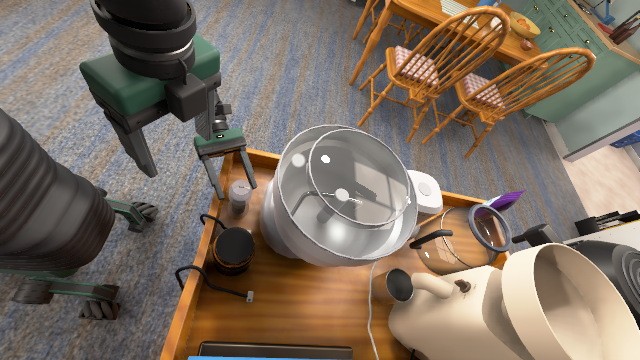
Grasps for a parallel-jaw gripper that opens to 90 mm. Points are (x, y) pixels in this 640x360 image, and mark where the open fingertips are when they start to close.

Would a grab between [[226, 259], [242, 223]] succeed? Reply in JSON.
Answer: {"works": false, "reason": "finger_hits_object"}

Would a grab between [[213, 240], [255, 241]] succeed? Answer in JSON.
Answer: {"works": true}

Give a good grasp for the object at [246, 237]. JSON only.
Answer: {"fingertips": [[211, 248], [254, 252]]}

